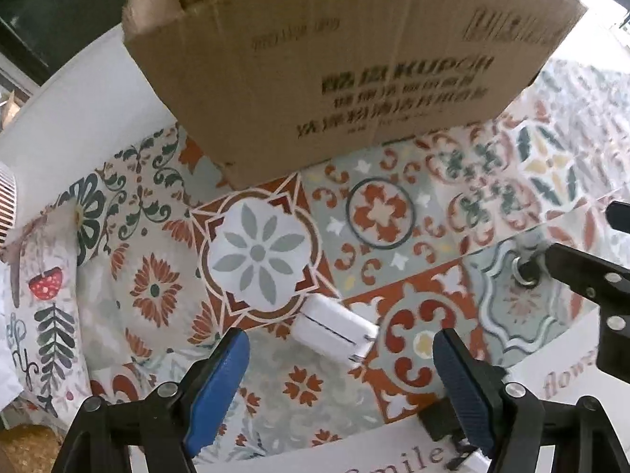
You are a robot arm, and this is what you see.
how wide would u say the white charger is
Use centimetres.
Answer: 3.0
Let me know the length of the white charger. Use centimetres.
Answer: 4.4
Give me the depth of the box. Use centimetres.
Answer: 10.1
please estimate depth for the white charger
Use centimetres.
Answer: 15.4
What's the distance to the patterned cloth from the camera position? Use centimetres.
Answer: 20.3
